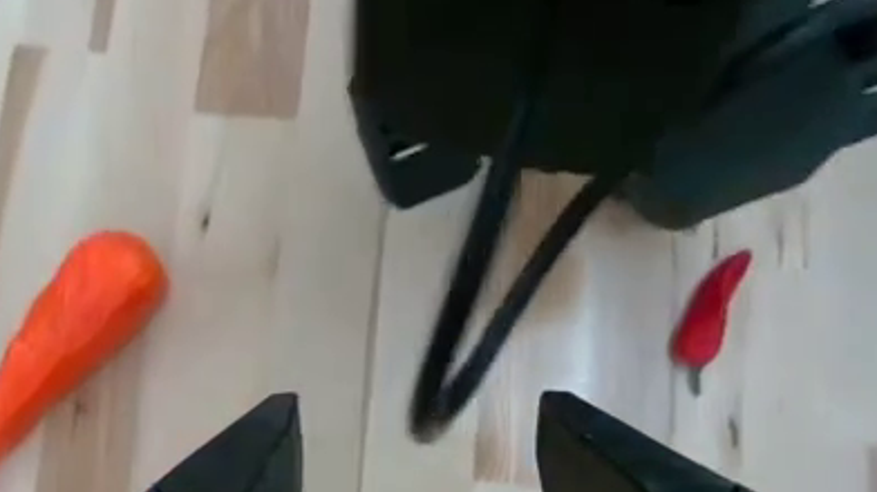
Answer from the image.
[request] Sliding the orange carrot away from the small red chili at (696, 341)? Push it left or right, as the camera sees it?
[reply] left
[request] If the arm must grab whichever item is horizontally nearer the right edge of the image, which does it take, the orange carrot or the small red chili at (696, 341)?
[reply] the small red chili
